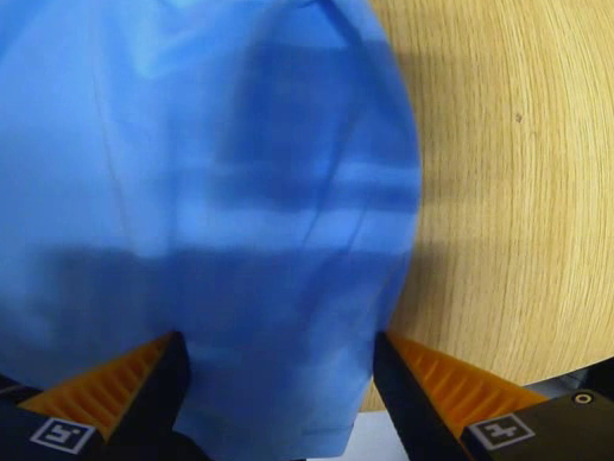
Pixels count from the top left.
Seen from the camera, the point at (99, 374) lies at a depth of 10.7 centimeters.
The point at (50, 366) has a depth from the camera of 13.4 centimeters.
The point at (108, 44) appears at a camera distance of 11.7 centimeters.
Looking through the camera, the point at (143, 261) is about 13.2 centimeters away.
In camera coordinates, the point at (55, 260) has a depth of 12.8 centimeters.
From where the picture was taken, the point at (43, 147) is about 12.1 centimeters away.
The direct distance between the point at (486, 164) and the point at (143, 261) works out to 13.8 centimeters.
